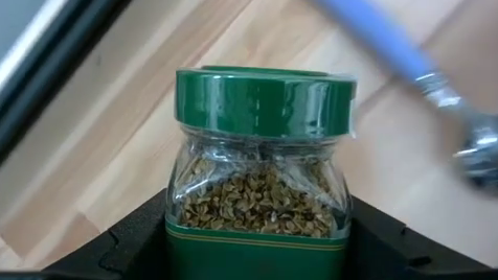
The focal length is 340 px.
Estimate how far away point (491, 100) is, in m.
0.17
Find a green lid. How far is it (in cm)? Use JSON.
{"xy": [264, 101], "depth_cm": 6.6}
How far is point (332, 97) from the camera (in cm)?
6.7
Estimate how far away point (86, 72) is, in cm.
20.3
